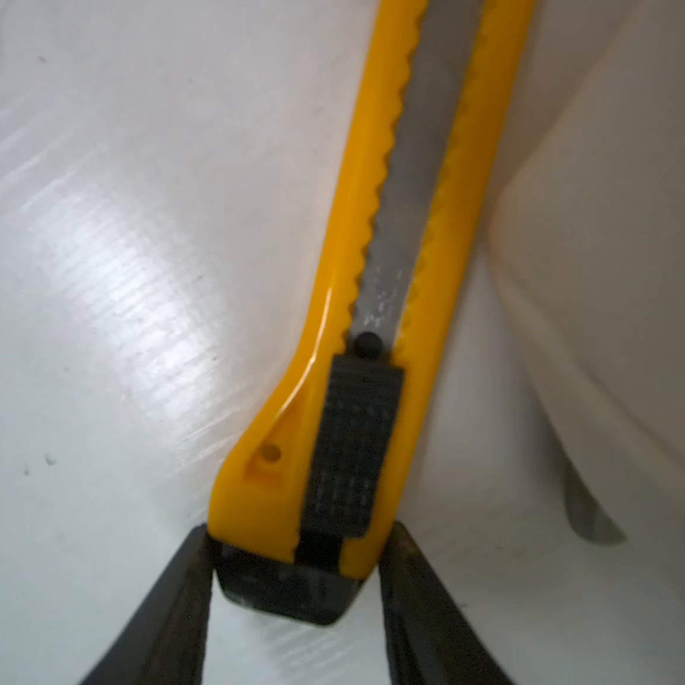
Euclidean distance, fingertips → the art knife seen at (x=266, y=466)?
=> 26 millimeters
